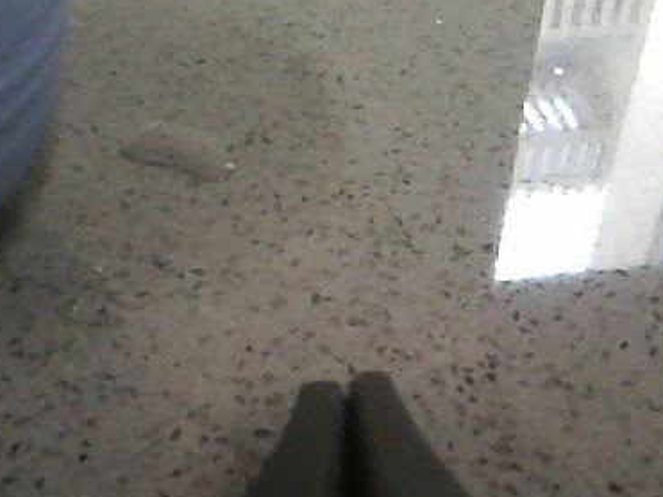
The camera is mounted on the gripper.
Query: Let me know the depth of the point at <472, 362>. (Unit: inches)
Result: 6.8 in
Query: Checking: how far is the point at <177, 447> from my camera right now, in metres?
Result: 0.156 m
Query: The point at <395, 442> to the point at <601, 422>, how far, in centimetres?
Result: 8.0 cm
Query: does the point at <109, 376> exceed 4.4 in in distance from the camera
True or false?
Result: true
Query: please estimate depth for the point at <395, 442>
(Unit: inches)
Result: 3.8 in
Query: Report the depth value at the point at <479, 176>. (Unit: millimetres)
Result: 222 mm
